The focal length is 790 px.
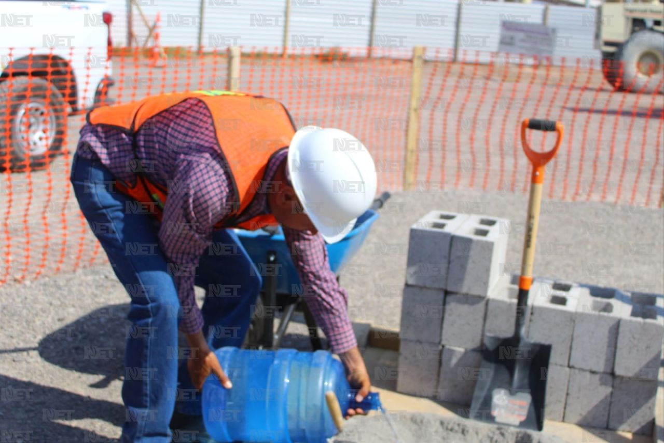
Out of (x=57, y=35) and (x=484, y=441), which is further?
(x=57, y=35)

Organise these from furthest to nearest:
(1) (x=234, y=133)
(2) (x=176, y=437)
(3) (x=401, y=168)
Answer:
(3) (x=401, y=168), (2) (x=176, y=437), (1) (x=234, y=133)

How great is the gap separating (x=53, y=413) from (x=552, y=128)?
3055 mm

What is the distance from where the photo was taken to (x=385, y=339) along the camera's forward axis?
5168 millimetres

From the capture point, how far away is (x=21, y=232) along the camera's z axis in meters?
6.81

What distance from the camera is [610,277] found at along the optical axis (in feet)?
21.4

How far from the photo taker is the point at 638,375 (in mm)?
4148

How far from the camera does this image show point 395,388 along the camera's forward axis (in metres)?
4.65

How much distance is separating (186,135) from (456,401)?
2352mm

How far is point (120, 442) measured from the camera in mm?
3426

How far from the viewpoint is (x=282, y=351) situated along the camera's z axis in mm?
3721

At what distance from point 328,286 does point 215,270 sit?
0.74 meters

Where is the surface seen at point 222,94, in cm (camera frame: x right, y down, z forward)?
(-46, -53, 331)

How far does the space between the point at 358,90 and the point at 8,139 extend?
36.7 feet

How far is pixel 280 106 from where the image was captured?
340cm

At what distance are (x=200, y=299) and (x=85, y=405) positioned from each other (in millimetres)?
1542

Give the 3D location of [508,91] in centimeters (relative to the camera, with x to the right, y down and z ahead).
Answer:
(437, -321, 1955)

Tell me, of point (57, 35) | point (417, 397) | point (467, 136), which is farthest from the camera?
point (467, 136)

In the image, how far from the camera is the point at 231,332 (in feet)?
13.0

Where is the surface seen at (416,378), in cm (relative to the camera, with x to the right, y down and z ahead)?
(49, 91, 455)

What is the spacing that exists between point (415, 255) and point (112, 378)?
184 centimetres

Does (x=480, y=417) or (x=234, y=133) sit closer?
(x=234, y=133)

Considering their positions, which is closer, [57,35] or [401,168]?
[57,35]
